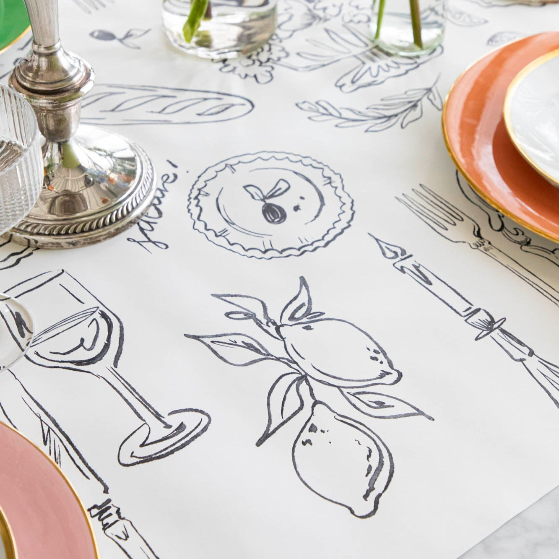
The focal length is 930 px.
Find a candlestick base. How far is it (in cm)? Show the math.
Location: (88, 191)
Edges: (21, 243), (141, 148)
Size in pixels = sqrt((141 - 21)^2 + (243 - 148)^2) = 153 px
Real size: about 11.0 cm
Depth = focal length * real size / size in pixels = 930 * 11.0 / 153 = 66.9 cm
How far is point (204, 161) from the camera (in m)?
0.725
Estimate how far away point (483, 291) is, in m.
0.639
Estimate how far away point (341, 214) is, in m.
0.688
